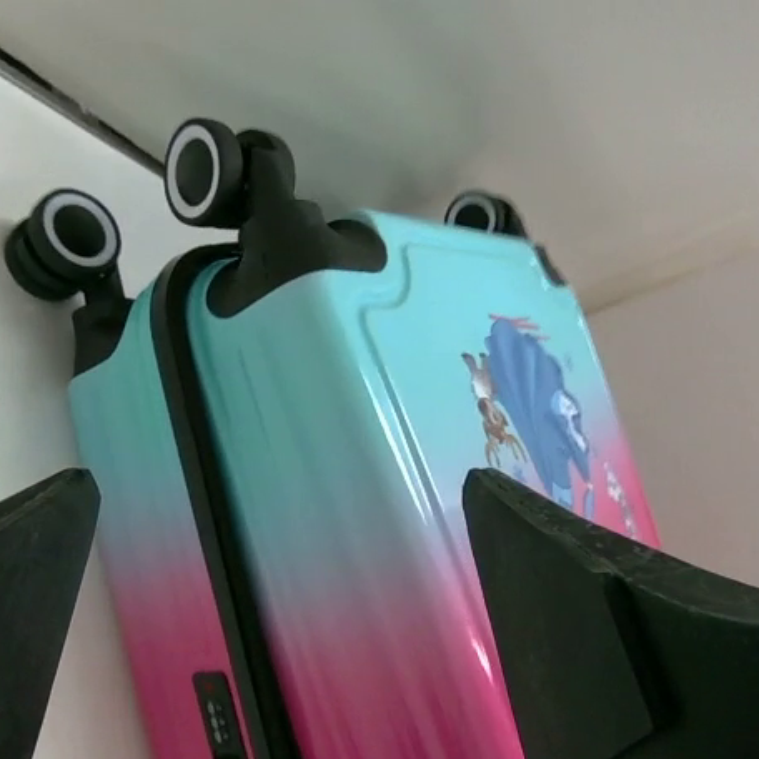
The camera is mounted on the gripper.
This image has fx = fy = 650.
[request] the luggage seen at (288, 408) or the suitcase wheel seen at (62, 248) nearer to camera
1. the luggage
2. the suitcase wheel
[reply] 1
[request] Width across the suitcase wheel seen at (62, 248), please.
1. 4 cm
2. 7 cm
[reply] 2
